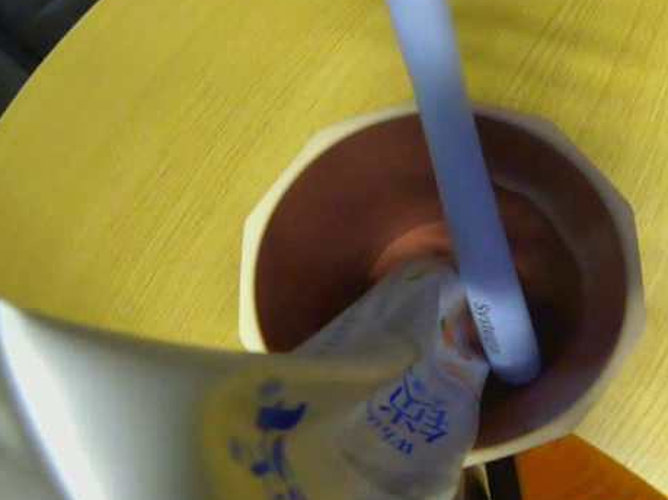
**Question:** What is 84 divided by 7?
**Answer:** 84 divided by 7 is 12.

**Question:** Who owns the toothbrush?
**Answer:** Can't tell from the photo

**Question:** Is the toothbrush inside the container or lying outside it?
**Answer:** Inside the container

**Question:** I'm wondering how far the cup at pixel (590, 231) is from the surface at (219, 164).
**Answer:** 21.8 cm

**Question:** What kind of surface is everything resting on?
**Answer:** A light wood-grain tabletop

